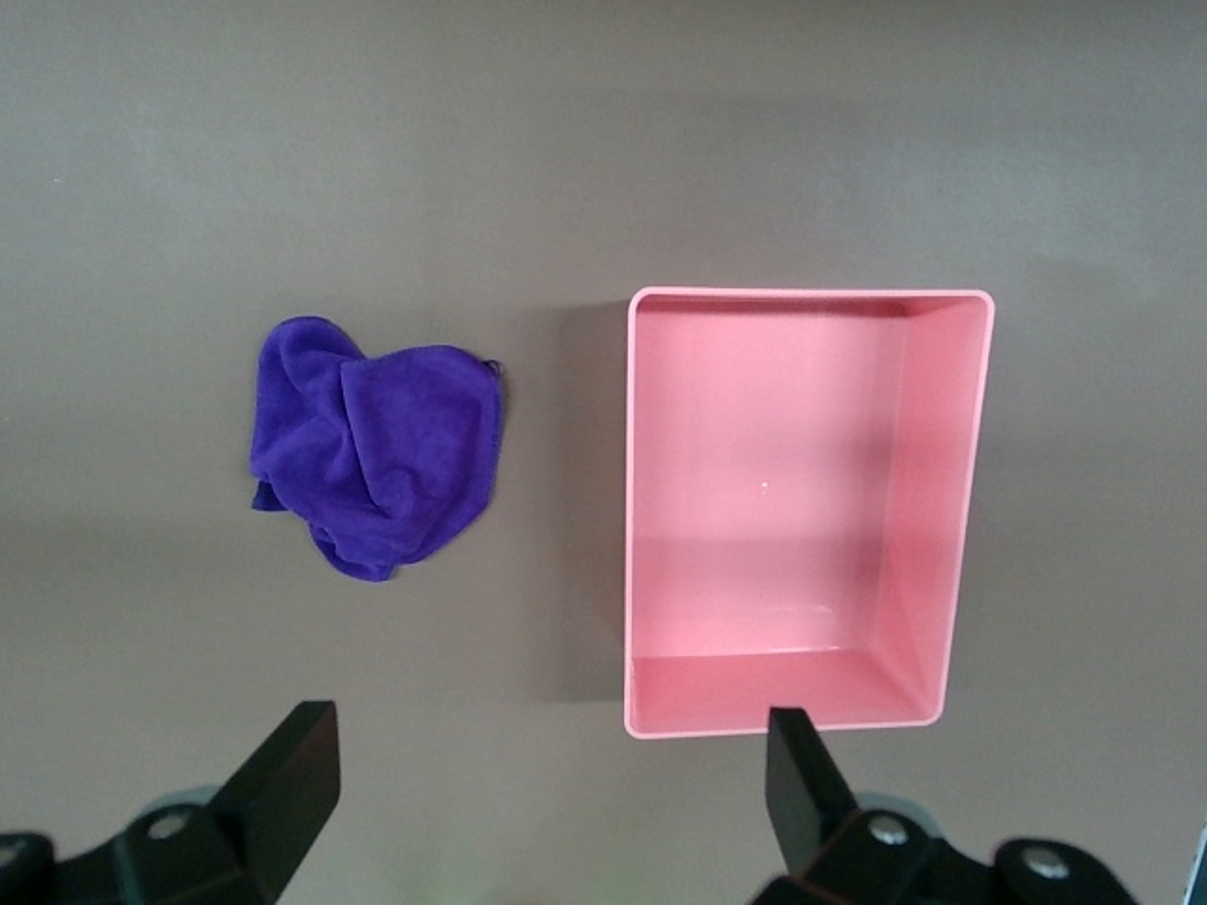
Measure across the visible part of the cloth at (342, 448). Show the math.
Actual size ≈ 18.2 cm
Opposite edges: (253, 429), (493, 481)
Size in the image = √((493 − 253)² + (481 − 429)²) = 246 px
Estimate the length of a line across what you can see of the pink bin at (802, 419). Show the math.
Actual size ≈ 25.0 cm
Opposite edges: (626, 512), (966, 515)
Size in the image = √((966 − 626)² + (515 − 512)²) = 340 px
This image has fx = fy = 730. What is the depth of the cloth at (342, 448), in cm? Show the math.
Distance = focal length × actual size / size in the image = 730 × 18.2 / 246 = 54.0 cm
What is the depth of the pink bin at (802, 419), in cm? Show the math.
Distance = focal length × actual size / size in the image = 730 × 25.0 / 340 = 53.7 cm
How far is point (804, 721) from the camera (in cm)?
14.0
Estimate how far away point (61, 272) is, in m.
0.52
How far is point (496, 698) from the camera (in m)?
0.63
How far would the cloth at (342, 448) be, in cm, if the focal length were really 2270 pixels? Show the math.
Distance = focal length × actual size / size in the image = 2270 × 18.2 / 246 = 167.9 cm
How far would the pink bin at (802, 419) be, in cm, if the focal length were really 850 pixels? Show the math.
Distance = focal length × actual size / size in the image = 850 × 25.0 / 340 = 62.5 cm
